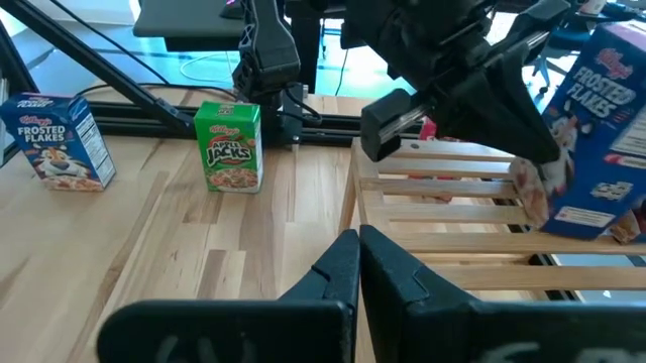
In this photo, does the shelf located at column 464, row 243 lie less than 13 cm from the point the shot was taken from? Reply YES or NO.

NO

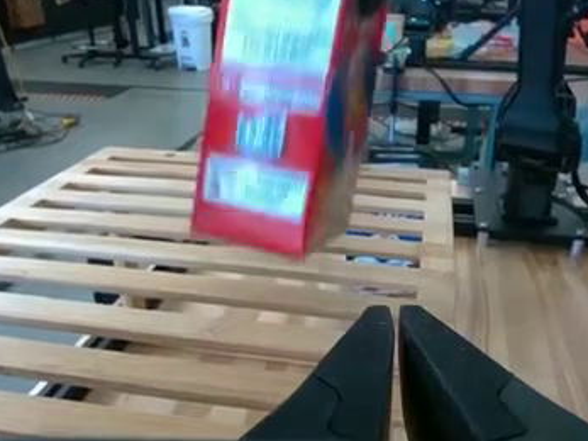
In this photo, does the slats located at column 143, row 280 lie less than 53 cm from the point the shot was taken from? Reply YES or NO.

YES

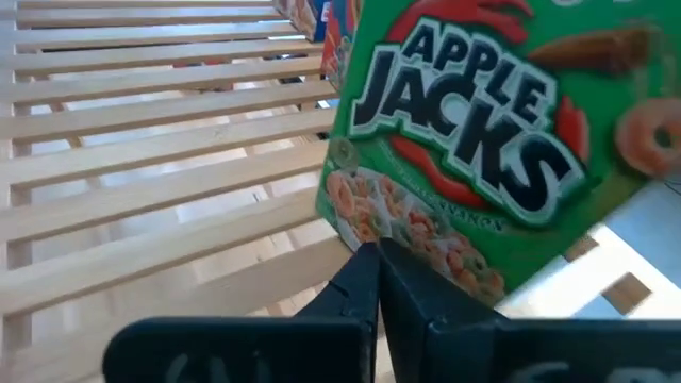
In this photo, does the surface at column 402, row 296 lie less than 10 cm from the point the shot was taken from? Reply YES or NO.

YES

